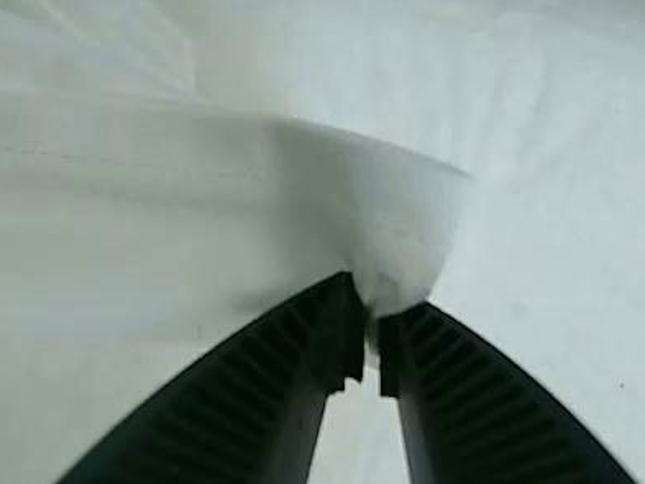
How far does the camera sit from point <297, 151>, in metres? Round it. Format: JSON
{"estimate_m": 0.14}

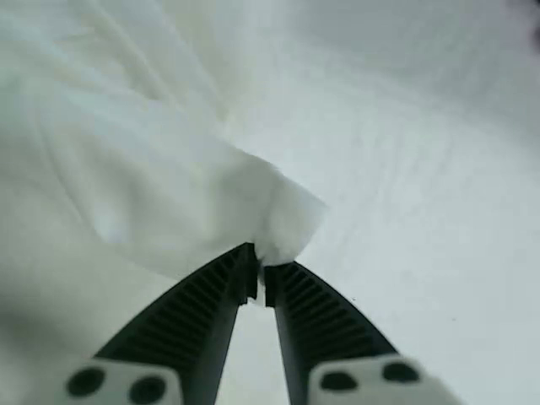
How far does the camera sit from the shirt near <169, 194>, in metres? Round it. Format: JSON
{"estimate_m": 0.17}

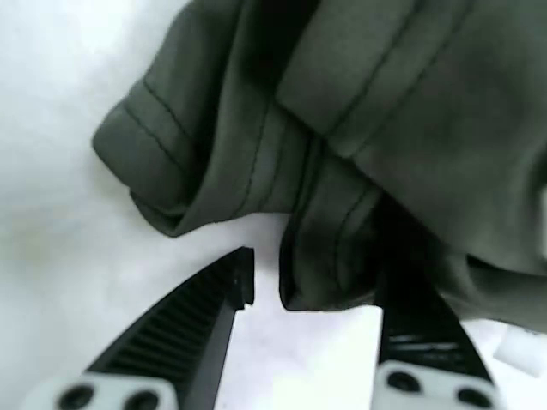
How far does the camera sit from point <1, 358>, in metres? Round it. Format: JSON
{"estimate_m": 0.14}

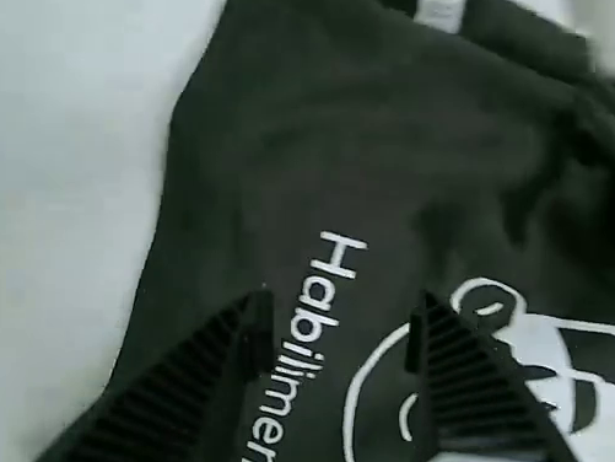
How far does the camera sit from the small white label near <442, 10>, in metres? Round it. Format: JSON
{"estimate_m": 0.22}

